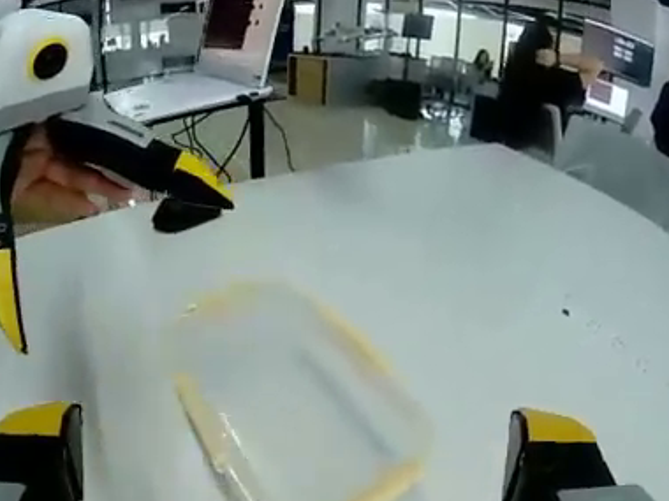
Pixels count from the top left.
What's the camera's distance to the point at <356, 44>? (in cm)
476.8 cm
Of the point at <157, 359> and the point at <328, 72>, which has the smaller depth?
The point at <157, 359>
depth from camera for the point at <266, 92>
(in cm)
58.5 cm
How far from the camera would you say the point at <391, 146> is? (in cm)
336.9 cm
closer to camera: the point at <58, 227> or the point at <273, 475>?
The point at <273, 475>
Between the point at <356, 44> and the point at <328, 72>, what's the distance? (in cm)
89.6 cm
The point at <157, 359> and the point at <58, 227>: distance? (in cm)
33.1 cm
